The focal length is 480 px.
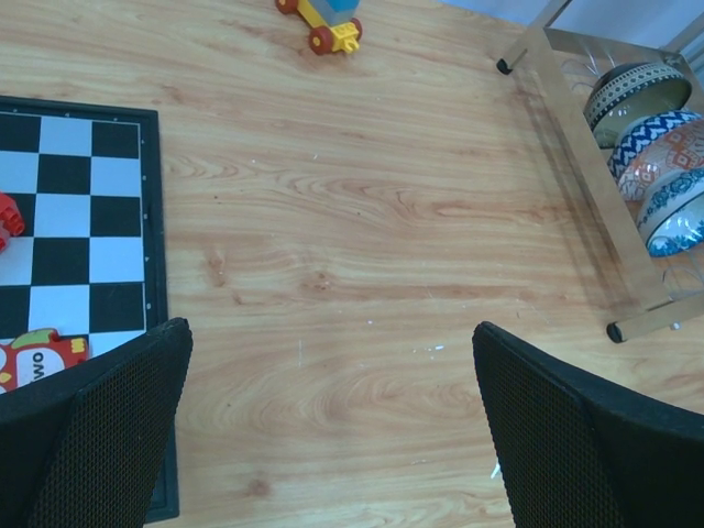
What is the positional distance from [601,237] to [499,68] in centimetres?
26.3

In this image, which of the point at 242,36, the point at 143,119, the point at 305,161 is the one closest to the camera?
the point at 143,119

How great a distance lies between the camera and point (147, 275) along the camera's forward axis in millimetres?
339

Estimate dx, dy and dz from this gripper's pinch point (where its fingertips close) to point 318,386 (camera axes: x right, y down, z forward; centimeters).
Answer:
(-2.0, 7.7, 22.7)

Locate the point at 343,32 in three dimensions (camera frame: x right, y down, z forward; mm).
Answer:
(-10, -254, 522)

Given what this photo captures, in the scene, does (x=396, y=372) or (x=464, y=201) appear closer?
(x=396, y=372)

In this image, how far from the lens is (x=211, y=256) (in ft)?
1.268

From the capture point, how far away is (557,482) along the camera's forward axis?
9.3 centimetres

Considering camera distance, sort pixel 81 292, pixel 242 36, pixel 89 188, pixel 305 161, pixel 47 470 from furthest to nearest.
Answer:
pixel 242 36
pixel 305 161
pixel 89 188
pixel 81 292
pixel 47 470

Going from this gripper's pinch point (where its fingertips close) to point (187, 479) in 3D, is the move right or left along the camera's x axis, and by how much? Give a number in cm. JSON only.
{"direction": "left", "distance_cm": 10.4}

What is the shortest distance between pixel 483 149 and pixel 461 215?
0.111 meters

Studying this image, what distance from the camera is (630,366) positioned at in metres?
0.517

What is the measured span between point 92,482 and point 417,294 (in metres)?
0.379

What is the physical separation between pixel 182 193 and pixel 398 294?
212mm

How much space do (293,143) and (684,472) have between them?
1.456 ft

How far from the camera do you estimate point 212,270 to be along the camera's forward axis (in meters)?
0.382

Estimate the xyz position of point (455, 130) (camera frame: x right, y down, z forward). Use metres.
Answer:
(0.122, -0.158, 0.568)

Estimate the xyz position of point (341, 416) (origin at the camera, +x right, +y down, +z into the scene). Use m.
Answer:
(-0.009, 0.120, 0.373)

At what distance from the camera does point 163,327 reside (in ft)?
0.421

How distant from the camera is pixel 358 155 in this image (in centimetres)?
49.3

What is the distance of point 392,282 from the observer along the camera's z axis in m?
0.445

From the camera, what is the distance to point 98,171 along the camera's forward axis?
357 mm

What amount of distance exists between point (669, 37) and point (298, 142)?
71.6cm

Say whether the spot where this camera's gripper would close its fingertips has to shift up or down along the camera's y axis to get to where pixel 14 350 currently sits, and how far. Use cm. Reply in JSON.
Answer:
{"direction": "down", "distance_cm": 3.1}

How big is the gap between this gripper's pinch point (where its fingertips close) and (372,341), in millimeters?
267

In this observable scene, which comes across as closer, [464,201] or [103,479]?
[103,479]

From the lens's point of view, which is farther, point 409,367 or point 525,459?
point 409,367
